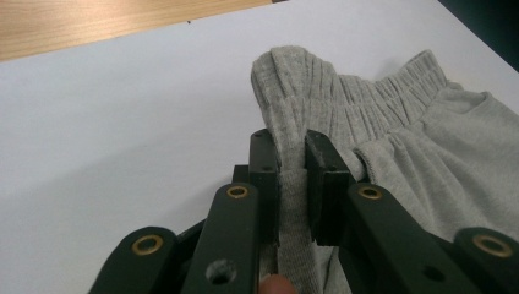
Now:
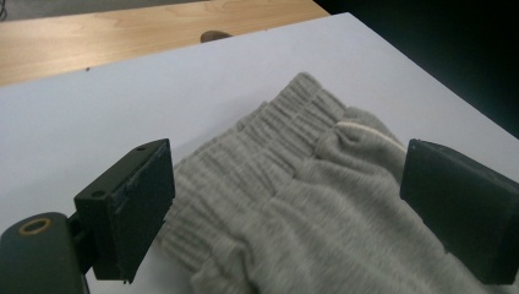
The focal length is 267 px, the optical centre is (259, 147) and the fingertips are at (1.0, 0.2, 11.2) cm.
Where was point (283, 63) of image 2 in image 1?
[352, 26]
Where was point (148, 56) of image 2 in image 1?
[236, 13]
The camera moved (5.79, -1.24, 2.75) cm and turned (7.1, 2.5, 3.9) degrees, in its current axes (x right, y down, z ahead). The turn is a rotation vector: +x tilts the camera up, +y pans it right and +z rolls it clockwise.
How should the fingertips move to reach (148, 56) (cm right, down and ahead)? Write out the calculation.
Same point in image 1: (236, 13)
Lens distortion: small
With the camera's turn undone = (236, 13) rotated by (-7.1, -2.5, -3.9) degrees = (218, 54)
Disparity in x = 218 - 148 = 70 px
Pixels from centre = 218 - 259 = -41 px
Depth = (focal length · move right - pixels from centre · move ahead) / disparity = (267 · 5.79 - (-41) · 2.75) / 70 = (1545.93 - (-112.75)) / 70 = 1658.68 / 70 = 23.7 cm
Right of the camera = (x - centre x) · depth / focal length = (148 - 259) · 23.7 / 267 = -9.9 cm
Down from the camera = (y - centre y) · depth / focal length = (56 - 147) · 23.7 / 267 = -8.1 cm
Offset = (right, down, depth) - fingertips = (-9.9, -8.1, 23.7) - (1.0, 0.2, 11.2) = (-10.9, -8.3, 12.5) cm
Between the fingers? no
